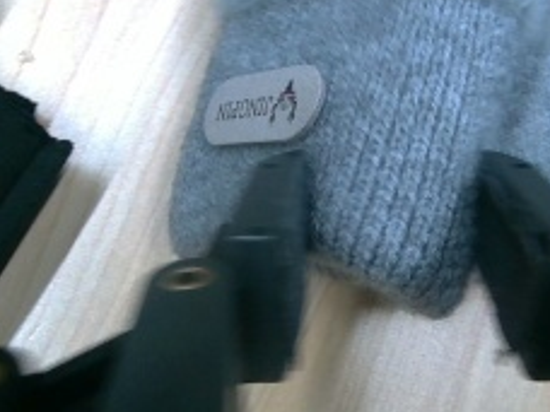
Estimate the extra distance from the camera to the point at (495, 396) compared with the point at (515, 254). In cm, please. Just the number.
Answer: 6.1
I'd like to know which is nearer the camera: the point at (22, 302) or the point at (189, 290).
Answer: point at (189, 290)
Estimate the distance from the camera to the point at (428, 386). In cm, please. Just the number.
Answer: 14.1
